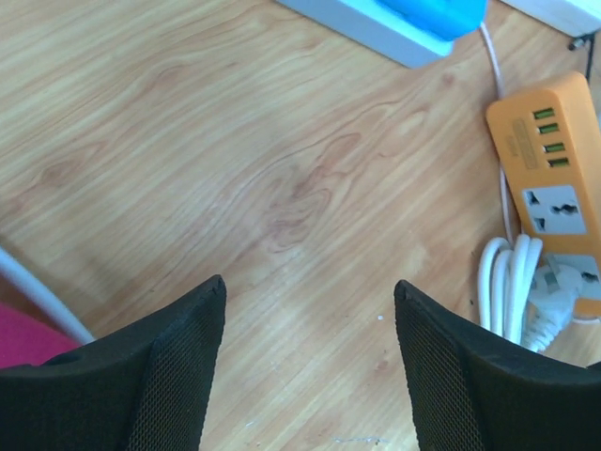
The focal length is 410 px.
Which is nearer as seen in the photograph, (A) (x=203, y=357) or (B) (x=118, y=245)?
(A) (x=203, y=357)

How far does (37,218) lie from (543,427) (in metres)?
0.18

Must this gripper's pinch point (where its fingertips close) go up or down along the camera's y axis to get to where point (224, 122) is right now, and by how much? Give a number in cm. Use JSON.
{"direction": "up", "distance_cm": 6.9}

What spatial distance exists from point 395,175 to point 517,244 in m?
0.09

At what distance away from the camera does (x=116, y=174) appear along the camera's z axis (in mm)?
174

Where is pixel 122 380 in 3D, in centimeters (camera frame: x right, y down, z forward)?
(-3.1, 2.7, 7.1)

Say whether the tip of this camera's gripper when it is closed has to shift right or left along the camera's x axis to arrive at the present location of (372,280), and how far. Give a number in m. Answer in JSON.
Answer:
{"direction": "right", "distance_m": 0.039}

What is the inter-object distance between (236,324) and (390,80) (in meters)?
0.16

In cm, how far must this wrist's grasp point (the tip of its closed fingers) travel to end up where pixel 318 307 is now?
7.3

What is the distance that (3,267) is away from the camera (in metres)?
0.15

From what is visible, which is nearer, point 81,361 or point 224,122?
point 81,361

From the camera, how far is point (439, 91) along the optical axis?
0.828 feet

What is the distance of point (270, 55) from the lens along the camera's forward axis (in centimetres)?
20.4

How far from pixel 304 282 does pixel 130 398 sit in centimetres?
14.4

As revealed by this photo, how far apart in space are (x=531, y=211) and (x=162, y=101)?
9.46 inches

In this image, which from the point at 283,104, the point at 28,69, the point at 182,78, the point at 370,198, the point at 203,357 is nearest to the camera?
the point at 203,357

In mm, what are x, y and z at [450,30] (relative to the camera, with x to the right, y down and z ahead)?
(77, -100, 206)

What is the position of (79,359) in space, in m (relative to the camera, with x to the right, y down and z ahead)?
(-0.039, 0.024, 0.072)

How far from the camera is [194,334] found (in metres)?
0.11

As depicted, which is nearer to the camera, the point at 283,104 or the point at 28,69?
the point at 28,69

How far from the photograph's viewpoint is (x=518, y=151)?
258mm

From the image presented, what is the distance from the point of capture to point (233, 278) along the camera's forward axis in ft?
0.65

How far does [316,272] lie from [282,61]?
0.11 m

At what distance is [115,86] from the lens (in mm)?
173

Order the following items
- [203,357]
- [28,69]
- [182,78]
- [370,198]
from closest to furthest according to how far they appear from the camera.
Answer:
[203,357] < [28,69] < [182,78] < [370,198]

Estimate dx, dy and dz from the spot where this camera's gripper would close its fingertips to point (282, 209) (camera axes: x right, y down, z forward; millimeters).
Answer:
(-12, -28, 59)

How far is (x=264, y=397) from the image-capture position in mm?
205
